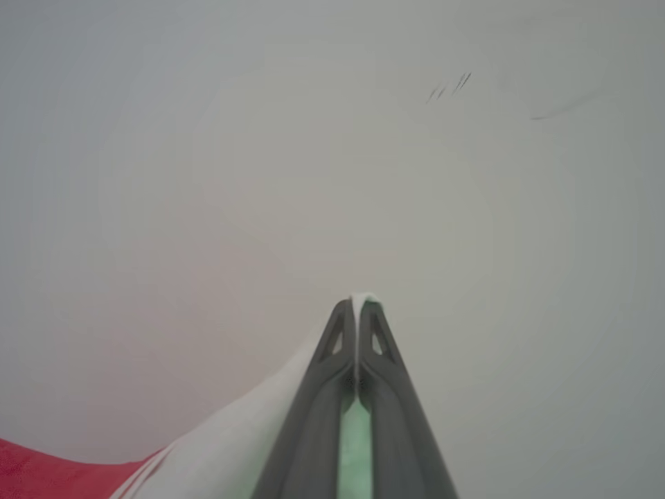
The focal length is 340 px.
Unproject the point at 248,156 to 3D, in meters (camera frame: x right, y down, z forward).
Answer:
(-0.085, -0.094, 0.353)

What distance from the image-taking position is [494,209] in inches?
12.11

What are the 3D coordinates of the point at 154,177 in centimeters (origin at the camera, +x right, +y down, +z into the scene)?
(-18.6, -7.5, 36.9)

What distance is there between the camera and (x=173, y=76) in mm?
361

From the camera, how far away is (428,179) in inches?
12.48

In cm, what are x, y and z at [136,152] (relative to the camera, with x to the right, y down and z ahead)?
(-20.6, -10.2, 37.1)

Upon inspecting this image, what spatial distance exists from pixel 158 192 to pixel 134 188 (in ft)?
0.087

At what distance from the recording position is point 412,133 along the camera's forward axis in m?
0.320

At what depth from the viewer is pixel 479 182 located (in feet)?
1.015

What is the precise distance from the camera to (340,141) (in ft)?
1.092

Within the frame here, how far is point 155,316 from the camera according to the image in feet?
1.230

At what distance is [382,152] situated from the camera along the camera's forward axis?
1.065ft

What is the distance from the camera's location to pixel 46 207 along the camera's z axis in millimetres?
384
